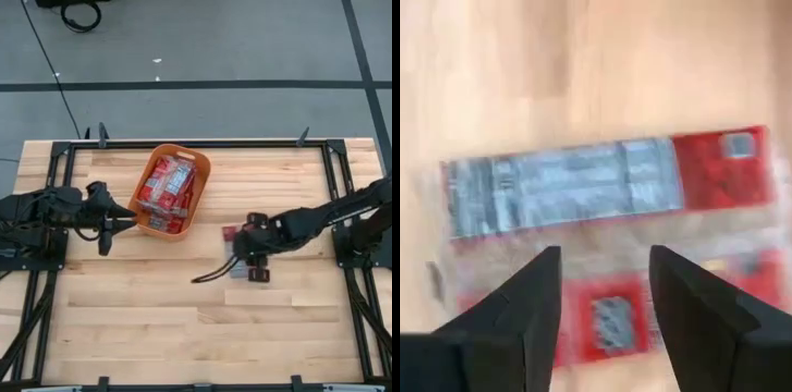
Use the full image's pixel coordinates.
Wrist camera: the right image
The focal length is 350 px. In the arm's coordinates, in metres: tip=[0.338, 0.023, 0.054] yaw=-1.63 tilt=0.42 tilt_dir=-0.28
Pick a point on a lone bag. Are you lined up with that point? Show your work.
Lone bag: pixel (606, 207)
Going straight down, the gripper lands at: (582, 240)
Error right in the image ≈ 0.013 m
Error up in the image ≈ 0.018 m
Image right, in the arm's axes = (cos(yaw), sin(yaw)) = (cos(-1.63), sin(-1.63)) = (-0.059, -0.998)
Image up, in the arm's axes = (-sin(yaw), cos(yaw)) = (0.998, -0.059)
Move = error right * image right + error up * image up = 0.013 * (-0.059, -0.998) + 0.018 * (0.998, -0.059) = (0.017, -0.014) m
Goal = tip + move = (0.338, 0.023) + (0.017, -0.014) = (0.355, 0.009) m
Distance to move = sqrt(0.017^2 + (-0.014)^2) = 0.022 m
Lined up (within 0.02 m)? 0.022 >= 0.02, so no
